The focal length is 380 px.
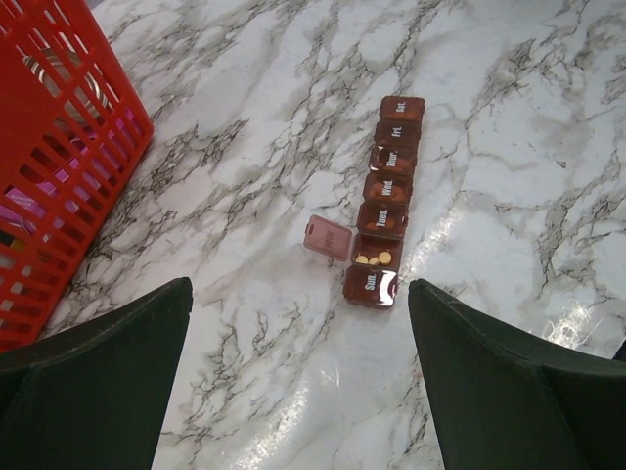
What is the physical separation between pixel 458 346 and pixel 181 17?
1.778ft

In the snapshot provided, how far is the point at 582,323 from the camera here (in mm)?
280

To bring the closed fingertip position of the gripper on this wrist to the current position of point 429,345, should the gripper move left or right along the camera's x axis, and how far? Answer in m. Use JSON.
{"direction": "right", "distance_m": 0.043}

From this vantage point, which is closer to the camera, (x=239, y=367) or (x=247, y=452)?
(x=247, y=452)

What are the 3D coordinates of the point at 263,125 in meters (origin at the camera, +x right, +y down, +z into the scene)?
(-0.054, -0.118, 0.396)

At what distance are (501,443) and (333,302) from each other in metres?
0.238

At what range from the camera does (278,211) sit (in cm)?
35.4

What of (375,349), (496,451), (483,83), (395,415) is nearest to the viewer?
(496,451)

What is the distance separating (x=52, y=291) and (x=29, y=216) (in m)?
0.075

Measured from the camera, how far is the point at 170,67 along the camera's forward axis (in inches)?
17.81

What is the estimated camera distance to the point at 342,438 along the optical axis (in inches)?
10.73

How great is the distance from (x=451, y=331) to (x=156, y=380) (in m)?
0.088

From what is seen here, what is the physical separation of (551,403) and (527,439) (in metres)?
0.013

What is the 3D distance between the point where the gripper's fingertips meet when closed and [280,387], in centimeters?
17.3

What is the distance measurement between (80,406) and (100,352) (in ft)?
0.039

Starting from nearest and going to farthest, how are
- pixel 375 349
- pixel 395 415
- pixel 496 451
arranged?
1. pixel 496 451
2. pixel 395 415
3. pixel 375 349

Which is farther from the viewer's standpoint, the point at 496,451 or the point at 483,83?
the point at 483,83

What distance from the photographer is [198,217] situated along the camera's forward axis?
36.3cm

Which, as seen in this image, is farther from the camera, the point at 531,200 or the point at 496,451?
the point at 531,200

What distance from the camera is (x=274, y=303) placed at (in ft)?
1.049

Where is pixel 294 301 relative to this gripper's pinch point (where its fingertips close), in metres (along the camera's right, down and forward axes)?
(-0.011, 0.032, 0.169)

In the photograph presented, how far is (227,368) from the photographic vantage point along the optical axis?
0.304m

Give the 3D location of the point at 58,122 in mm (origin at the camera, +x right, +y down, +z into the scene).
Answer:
(-201, -91, 296)

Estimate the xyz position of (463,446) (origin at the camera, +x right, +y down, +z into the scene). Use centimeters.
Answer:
(3.7, 5.2, 9.6)

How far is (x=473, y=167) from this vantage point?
1.126 ft

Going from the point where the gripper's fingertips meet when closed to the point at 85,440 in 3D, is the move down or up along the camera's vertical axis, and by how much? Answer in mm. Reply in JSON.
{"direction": "down", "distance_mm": 24}

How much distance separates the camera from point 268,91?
0.415m
